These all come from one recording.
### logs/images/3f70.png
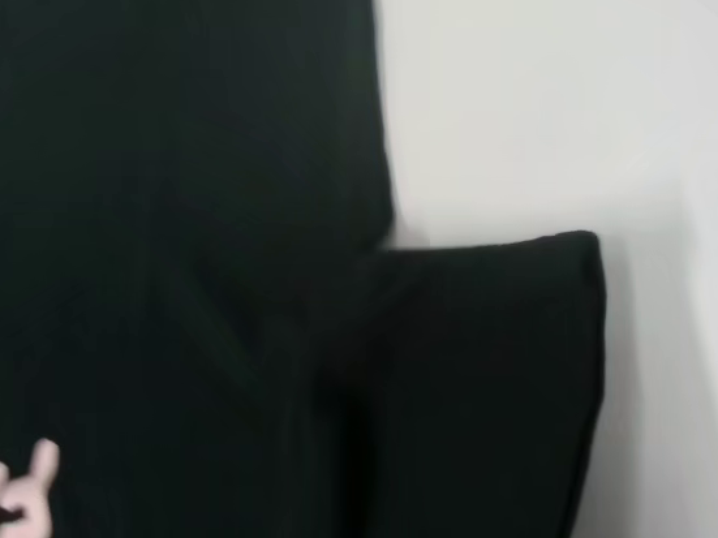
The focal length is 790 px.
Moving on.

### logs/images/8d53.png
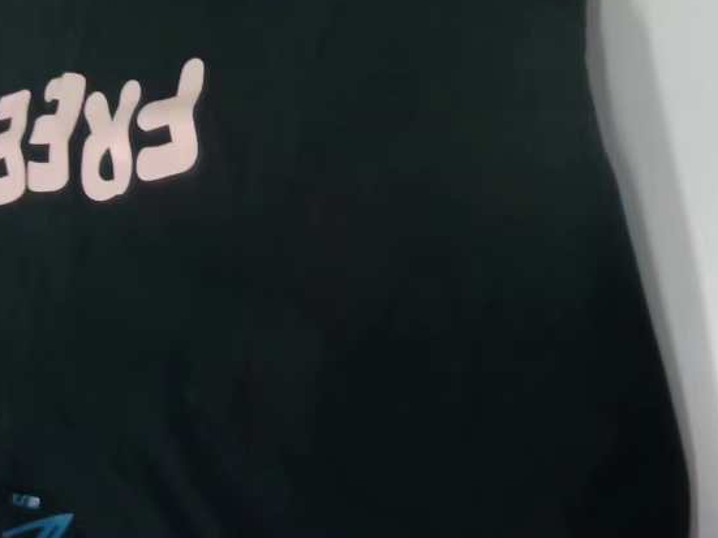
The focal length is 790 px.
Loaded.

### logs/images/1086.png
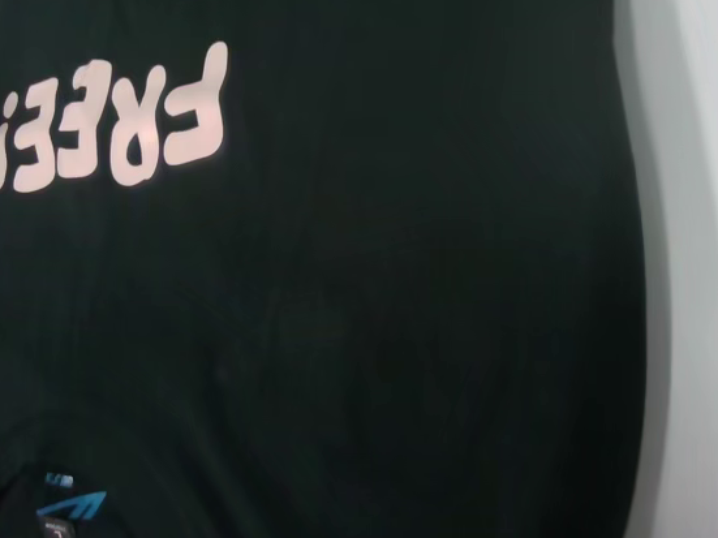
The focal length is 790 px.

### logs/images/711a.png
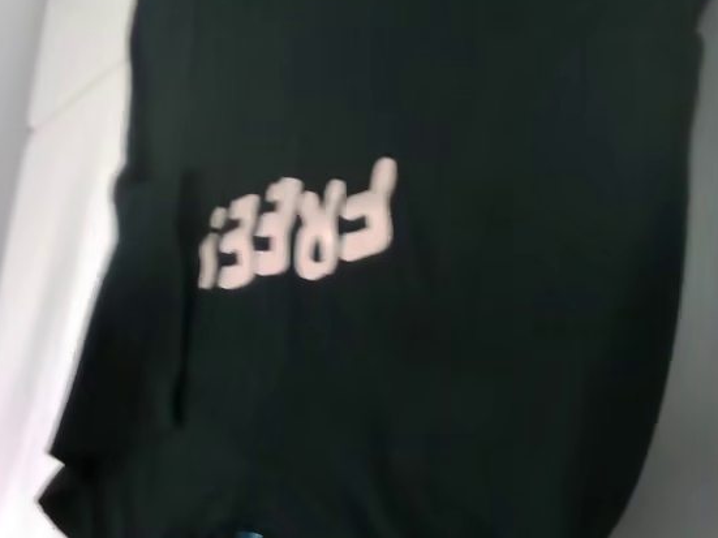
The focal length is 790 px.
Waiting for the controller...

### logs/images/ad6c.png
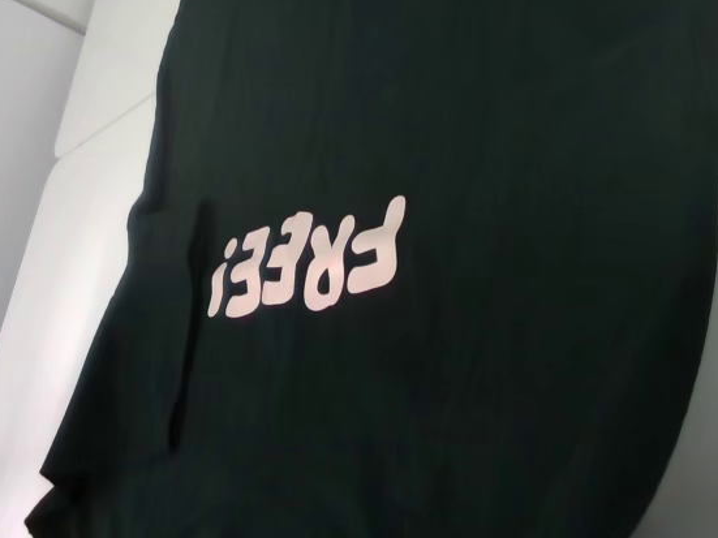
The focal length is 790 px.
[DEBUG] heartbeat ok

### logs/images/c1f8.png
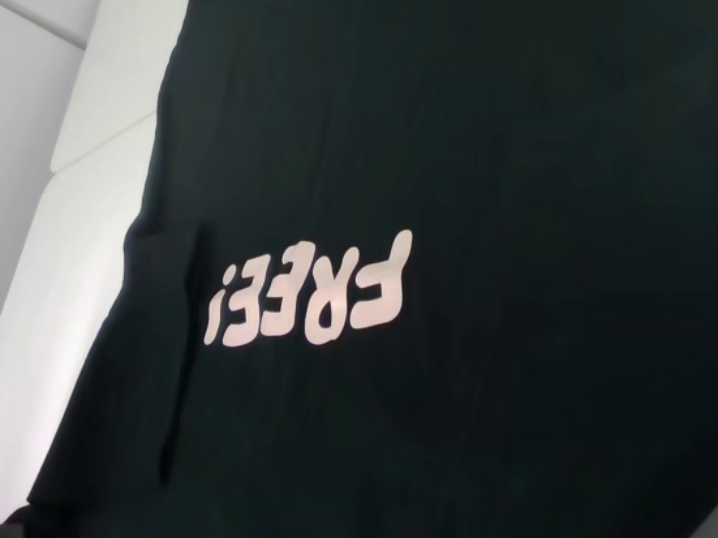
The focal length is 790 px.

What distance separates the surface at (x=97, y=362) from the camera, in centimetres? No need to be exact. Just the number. 54
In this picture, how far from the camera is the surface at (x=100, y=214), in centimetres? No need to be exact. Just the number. 69
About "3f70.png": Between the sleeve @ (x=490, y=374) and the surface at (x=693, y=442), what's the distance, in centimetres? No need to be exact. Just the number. 6
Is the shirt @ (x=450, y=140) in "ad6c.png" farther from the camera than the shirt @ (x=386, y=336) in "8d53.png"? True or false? true
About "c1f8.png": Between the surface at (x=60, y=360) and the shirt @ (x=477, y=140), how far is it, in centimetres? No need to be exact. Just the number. 43
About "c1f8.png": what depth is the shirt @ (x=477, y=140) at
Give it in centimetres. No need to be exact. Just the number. 35
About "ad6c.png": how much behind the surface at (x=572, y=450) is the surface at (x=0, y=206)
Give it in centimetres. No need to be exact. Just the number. 66
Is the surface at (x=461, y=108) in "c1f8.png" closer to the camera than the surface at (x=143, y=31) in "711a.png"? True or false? true
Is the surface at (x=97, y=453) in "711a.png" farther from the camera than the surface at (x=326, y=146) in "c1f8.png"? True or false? true
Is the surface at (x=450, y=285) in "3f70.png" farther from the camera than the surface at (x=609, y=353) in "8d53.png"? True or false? true
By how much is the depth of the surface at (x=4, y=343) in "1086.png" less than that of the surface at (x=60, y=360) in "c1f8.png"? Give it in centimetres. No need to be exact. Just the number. 27
